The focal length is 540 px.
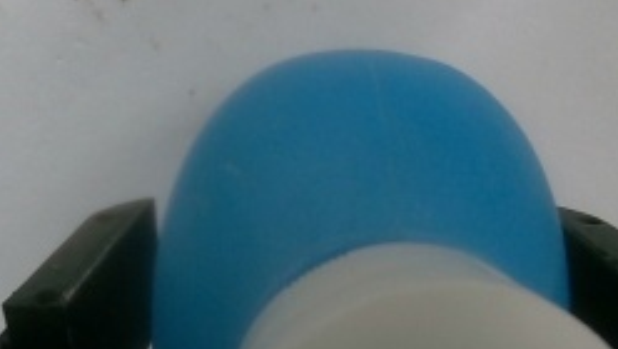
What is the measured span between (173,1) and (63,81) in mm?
52

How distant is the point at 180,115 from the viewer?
215 millimetres

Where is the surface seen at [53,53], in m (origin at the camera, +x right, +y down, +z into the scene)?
(-0.098, -0.046, 0.208)

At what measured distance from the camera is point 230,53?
21.4 cm

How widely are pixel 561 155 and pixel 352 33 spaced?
0.102 metres

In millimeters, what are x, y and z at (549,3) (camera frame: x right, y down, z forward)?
(95, -67, 224)

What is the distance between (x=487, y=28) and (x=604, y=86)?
2.20 inches

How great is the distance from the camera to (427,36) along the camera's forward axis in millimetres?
221

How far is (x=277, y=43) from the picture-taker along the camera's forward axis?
215mm

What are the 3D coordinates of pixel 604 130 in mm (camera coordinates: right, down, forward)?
(124, -18, 233)

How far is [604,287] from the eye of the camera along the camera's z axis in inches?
3.32

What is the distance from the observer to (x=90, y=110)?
0.692 ft

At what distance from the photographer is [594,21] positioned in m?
0.227

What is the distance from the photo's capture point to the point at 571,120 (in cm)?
23.1

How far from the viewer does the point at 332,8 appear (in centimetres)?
21.6

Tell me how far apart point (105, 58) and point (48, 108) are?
0.030m

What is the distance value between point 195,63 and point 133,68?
0.079 feet

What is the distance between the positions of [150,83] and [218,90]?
0.026 m
